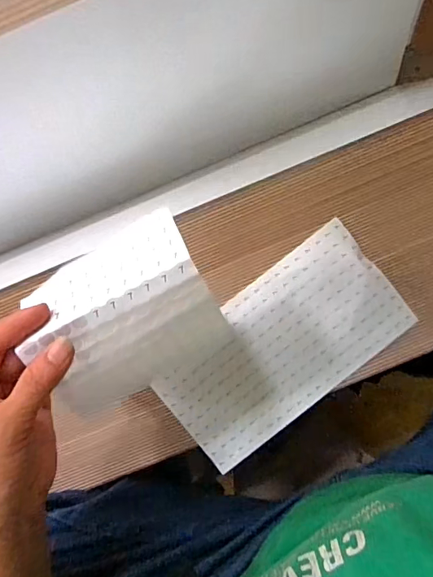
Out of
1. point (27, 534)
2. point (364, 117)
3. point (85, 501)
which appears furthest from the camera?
point (364, 117)

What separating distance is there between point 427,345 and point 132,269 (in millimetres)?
290

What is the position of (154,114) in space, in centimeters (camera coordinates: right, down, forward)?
(-10.3, -28.9, 76.7)

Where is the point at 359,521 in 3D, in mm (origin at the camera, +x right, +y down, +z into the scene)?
(85, 139, 276)

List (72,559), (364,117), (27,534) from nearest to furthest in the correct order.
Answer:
(27,534)
(72,559)
(364,117)

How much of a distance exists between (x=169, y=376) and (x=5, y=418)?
188 millimetres

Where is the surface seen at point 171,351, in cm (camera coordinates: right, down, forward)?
(-3.2, 4.5, 33.0)

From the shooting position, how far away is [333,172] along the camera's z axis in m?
0.42

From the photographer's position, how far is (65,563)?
0.35m

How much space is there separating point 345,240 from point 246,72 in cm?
42.3

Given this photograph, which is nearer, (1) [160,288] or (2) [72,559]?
(1) [160,288]

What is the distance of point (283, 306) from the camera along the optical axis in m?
0.42

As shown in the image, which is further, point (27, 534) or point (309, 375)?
point (309, 375)

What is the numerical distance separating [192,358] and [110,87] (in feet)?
1.59

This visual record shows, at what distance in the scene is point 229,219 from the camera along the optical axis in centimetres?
41.4

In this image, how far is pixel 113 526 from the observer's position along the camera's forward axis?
0.40m

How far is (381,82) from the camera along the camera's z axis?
2.318 feet

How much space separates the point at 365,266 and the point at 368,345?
7.4 centimetres

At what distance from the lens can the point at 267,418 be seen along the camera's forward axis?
1.409ft

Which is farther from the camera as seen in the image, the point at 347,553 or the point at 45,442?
the point at 45,442

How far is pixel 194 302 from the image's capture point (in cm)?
29.8

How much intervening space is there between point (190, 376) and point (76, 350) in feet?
0.51

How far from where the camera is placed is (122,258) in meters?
0.30
